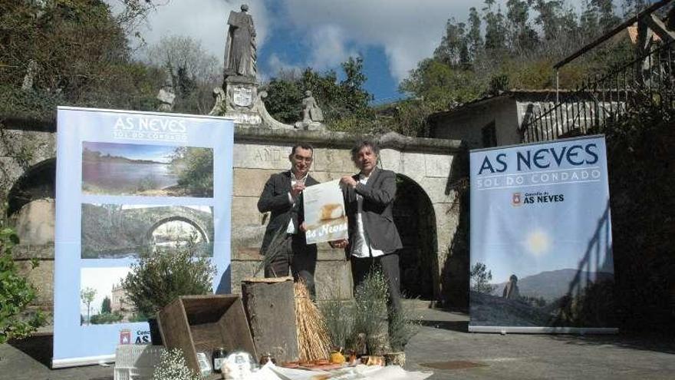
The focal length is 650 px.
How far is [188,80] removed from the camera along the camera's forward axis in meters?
38.0

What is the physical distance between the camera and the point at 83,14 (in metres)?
8.05

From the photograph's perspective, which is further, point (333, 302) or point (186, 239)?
point (186, 239)

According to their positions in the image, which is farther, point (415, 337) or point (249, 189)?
point (249, 189)

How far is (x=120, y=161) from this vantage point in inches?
217

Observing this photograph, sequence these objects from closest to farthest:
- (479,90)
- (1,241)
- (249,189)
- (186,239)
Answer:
(1,241) < (186,239) < (249,189) < (479,90)

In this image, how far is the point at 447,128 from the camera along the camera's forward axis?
643 inches

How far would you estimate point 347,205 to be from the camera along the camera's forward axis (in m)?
5.17

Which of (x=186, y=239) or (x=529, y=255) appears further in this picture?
(x=529, y=255)

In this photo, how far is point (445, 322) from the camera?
25.8ft

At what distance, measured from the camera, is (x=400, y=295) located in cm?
496

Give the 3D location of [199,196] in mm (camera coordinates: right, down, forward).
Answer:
(-1211, 54, 5695)

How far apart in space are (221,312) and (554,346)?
3302mm

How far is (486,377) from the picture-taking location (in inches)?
176

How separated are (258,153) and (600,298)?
4.79 meters

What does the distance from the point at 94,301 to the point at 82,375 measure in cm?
63

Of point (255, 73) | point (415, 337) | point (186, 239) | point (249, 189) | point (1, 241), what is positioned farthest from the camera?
point (255, 73)

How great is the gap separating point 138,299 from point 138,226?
1.05 metres

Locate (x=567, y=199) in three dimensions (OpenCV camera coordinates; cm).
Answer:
(244, 10, 690)

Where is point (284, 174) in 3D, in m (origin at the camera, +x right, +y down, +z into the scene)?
(-0.44, -0.13, 5.38)

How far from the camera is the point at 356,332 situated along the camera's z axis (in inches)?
171

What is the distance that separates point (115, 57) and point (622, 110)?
18.8 m

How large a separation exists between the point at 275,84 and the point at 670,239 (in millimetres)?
23205
